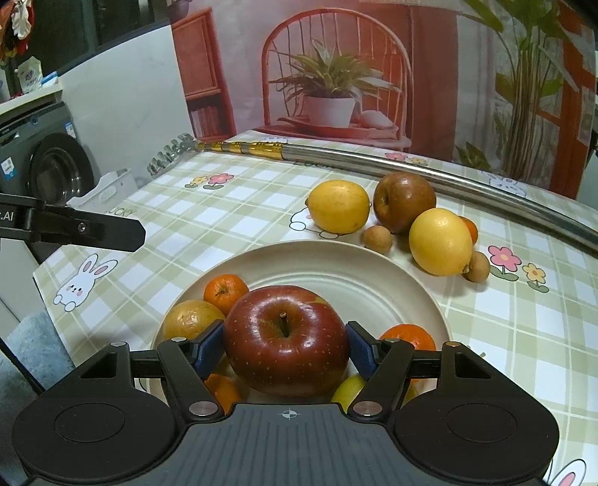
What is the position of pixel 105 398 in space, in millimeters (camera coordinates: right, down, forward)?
(-45, 34, 53)

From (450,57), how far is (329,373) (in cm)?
68.7

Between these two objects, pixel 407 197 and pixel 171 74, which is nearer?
pixel 407 197

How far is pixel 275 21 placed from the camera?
0.534 metres

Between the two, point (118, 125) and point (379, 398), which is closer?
point (379, 398)

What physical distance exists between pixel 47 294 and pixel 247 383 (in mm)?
347

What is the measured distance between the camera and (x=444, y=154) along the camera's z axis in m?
0.592

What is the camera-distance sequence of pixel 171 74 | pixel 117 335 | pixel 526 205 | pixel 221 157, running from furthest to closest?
1. pixel 171 74
2. pixel 221 157
3. pixel 526 205
4. pixel 117 335

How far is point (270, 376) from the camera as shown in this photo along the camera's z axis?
0.109 metres

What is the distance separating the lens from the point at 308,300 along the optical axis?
12.9 cm

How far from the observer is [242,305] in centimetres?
13.0

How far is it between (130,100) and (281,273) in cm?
140.2

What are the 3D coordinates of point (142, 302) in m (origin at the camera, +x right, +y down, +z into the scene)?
(-0.142, 0.039, 0.247)

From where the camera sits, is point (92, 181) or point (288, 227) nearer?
point (288, 227)

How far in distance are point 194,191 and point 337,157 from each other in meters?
0.226

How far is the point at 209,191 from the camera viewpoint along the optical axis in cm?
40.5

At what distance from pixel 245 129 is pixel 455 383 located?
89.5cm

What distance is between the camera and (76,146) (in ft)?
3.439

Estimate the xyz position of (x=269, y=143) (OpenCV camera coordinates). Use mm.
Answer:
(-32, -209, 467)

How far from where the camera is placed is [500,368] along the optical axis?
15.2 cm

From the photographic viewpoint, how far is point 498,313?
0.615 ft

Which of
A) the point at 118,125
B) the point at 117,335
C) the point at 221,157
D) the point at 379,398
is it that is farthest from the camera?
the point at 118,125

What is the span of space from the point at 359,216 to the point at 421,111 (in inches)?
19.74
